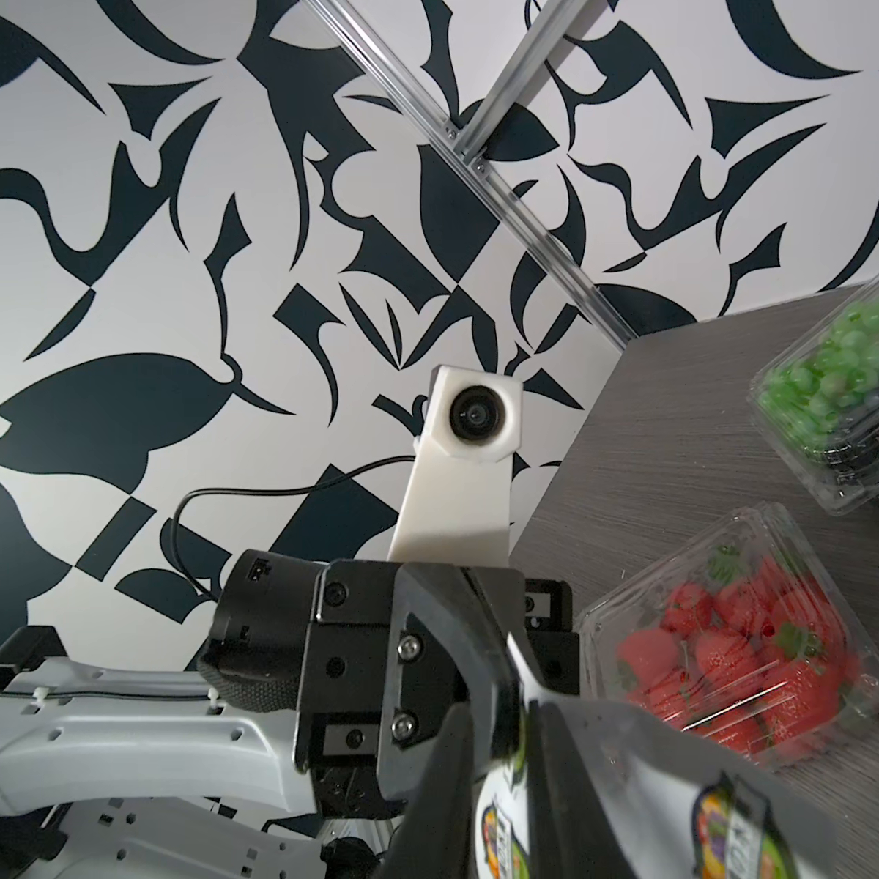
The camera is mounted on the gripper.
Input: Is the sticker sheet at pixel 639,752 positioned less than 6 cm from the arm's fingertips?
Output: Yes.
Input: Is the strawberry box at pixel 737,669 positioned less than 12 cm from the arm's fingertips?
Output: No.
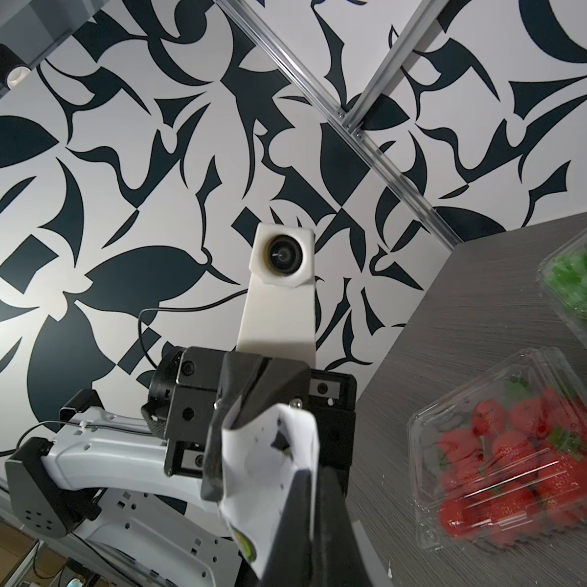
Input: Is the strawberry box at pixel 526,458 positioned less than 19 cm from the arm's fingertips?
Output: No.
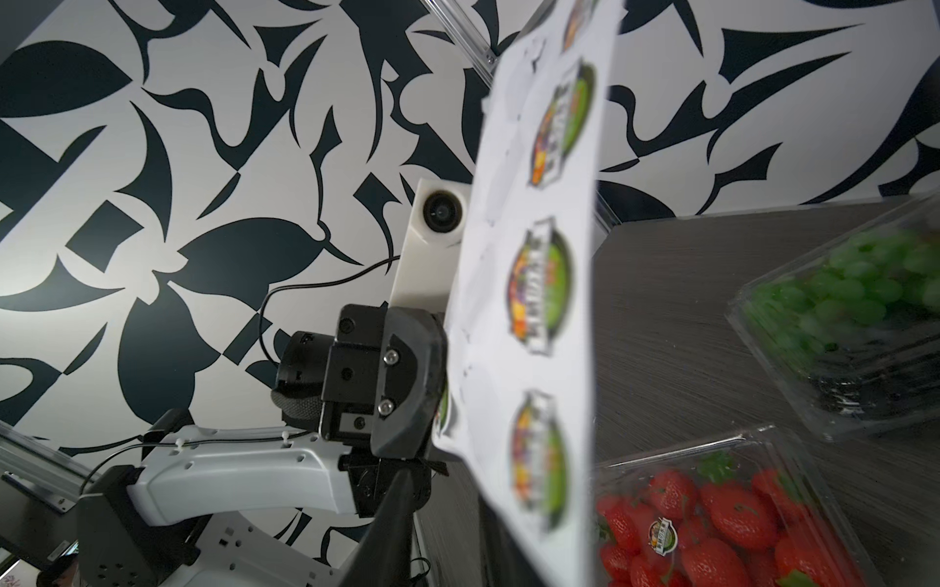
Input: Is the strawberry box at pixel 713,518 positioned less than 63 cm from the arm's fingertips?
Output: Yes.
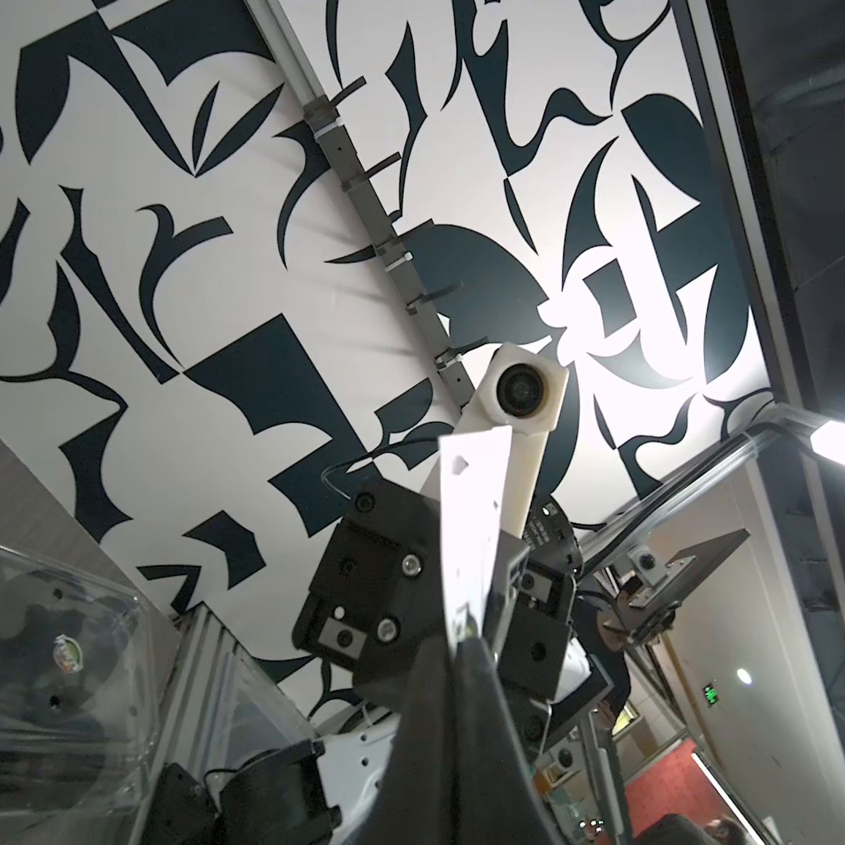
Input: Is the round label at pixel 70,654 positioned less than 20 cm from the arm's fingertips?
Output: No.
